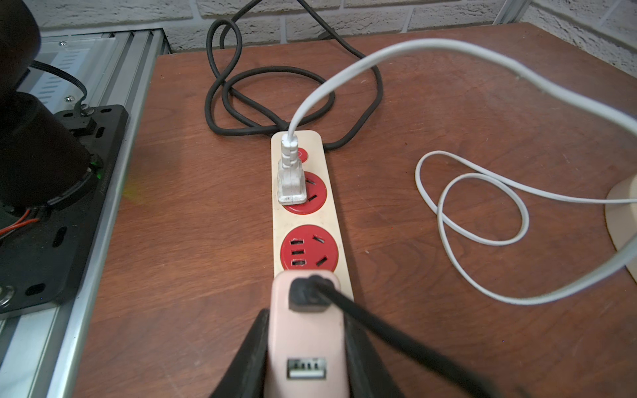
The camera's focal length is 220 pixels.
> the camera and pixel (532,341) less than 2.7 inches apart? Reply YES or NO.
NO
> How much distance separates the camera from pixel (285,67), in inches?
around 11.5 inches
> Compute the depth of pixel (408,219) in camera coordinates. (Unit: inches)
around 7.2 inches
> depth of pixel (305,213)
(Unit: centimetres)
around 16.5 centimetres
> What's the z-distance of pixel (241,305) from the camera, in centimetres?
around 14.7 centimetres
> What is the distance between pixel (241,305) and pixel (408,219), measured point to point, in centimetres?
around 14.0 centimetres
